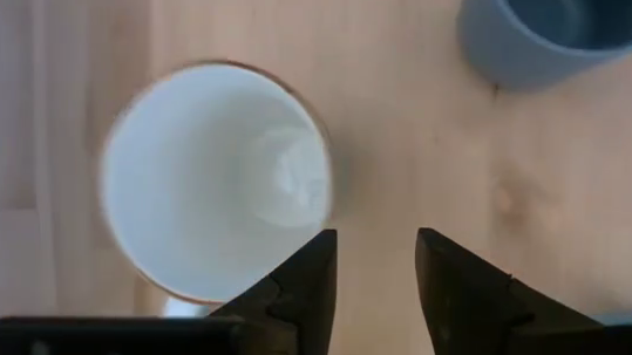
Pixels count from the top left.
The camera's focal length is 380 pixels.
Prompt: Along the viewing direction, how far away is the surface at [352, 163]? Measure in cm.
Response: 25.2 cm

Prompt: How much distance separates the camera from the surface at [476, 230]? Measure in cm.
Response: 23.7 cm

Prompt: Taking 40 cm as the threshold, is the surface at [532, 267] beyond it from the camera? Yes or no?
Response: no

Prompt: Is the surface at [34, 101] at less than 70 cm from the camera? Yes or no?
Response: yes

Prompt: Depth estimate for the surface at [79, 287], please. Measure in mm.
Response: 291 mm

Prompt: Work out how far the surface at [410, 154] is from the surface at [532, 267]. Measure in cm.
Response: 10.7 cm

